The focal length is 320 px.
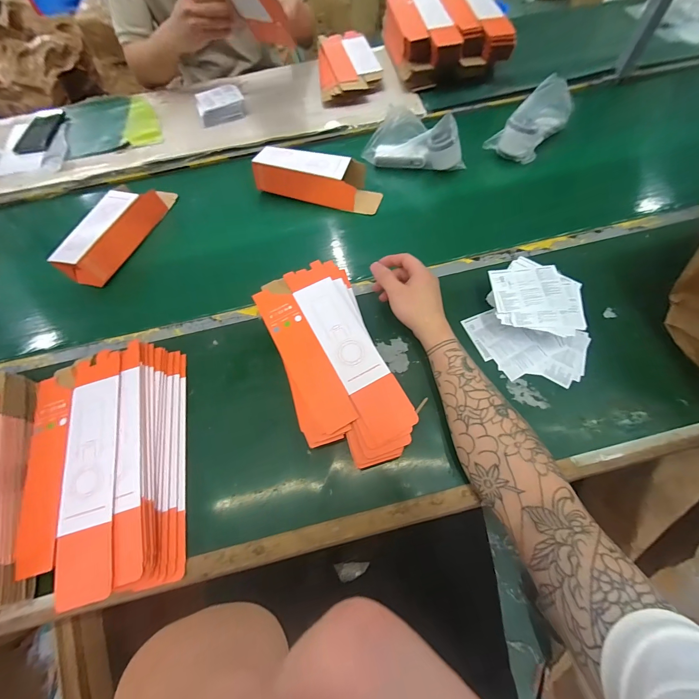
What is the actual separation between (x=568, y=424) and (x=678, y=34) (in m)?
1.13

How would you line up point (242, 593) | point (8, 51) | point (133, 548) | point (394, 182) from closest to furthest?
point (133, 548)
point (242, 593)
point (394, 182)
point (8, 51)

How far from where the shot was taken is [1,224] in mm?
906

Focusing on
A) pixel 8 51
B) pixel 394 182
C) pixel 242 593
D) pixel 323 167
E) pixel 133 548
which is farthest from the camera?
pixel 8 51

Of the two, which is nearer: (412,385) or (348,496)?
(348,496)

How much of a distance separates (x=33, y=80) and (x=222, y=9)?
1.18 metres

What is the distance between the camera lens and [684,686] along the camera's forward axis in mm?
187

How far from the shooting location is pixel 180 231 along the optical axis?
25.21 inches

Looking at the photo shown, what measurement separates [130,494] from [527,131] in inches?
33.66

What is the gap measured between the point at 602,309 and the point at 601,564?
0.37m

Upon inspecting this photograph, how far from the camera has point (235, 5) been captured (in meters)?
0.67

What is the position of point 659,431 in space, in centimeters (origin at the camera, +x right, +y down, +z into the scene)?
(39.7, 10.5, 40.8)

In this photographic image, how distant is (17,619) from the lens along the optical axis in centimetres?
37.8

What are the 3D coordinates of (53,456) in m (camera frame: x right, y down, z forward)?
(-0.356, 0.129, 0.403)

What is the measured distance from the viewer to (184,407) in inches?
18.22

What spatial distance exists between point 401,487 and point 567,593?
18.4 centimetres

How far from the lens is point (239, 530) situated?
15.53 inches

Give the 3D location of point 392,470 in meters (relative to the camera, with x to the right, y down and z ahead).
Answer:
(0.055, 0.151, 0.408)

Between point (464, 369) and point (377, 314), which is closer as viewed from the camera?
point (464, 369)

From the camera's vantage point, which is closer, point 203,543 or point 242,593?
point 203,543

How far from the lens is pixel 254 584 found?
1.597ft

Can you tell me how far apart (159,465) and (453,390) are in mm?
374

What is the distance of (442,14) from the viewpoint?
0.70 meters
